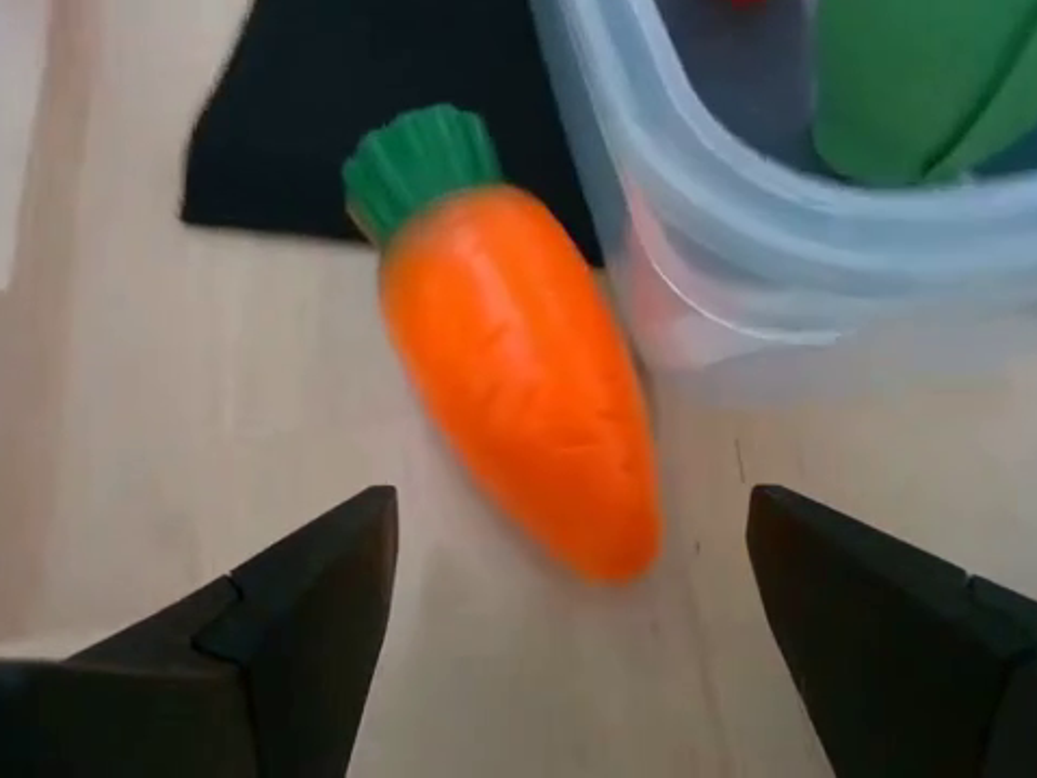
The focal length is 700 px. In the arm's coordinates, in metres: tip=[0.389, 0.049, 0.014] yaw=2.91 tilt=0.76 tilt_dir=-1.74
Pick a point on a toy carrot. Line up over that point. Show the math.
Toy carrot: at (514, 356)
Going straight down, the gripper lands at: (587, 512)
Offset right in the image ≈ -0.011 m
Offset up in the image ≈ 0.022 m
Image right, in the arm's axes = (cos(yaw), sin(yaw)) = (cos(2.91), sin(2.91)) = (-0.973, 0.230)
Image up, in the arm's axes = (-sin(yaw), cos(yaw)) = (-0.230, -0.973)
Move = offset right × image right + offset up × image up = -0.011 × (-0.973, 0.230) + 0.022 × (-0.230, -0.973) = (0.006, -0.024) m
Goal = tip + move = (0.389, 0.049) + (0.006, -0.024) = (0.395, 0.025) m
Distance to move = √(0.006² + (-0.024)²) = 0.025 m
Lined up already (within 0.02 m)? 0.025 ≥ 0.02, so no
